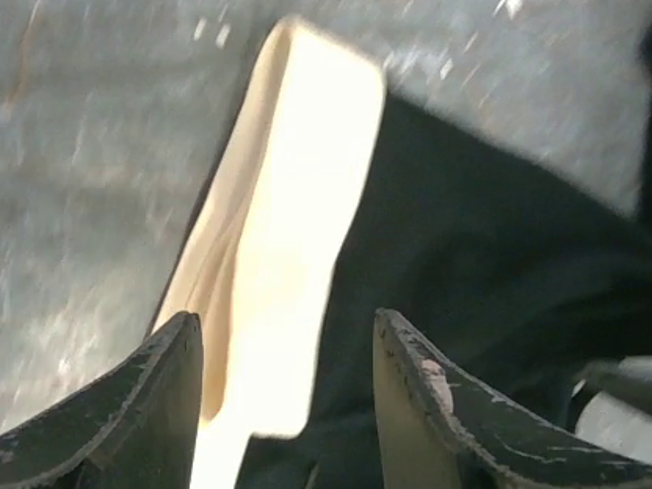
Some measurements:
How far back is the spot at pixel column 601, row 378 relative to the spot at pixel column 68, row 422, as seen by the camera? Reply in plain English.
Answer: Seen from the camera, the spot at pixel column 601, row 378 lies further off than the spot at pixel column 68, row 422 by about 0.162 m.
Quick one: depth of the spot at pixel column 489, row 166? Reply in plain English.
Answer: The distance from the camera to the spot at pixel column 489, row 166 is 0.265 m.
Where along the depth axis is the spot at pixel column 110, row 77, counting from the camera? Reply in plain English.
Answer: The camera sees the spot at pixel column 110, row 77 at a depth of 0.177 m.
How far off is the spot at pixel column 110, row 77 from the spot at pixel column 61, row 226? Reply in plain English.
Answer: Between the spot at pixel column 61, row 226 and the spot at pixel column 110, row 77, the distance is 0.042 m.
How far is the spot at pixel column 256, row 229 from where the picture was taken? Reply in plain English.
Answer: The distance between the lens and the spot at pixel column 256, row 229 is 0.197 m.
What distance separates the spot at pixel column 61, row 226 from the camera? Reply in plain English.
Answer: The spot at pixel column 61, row 226 is at a depth of 0.177 m.
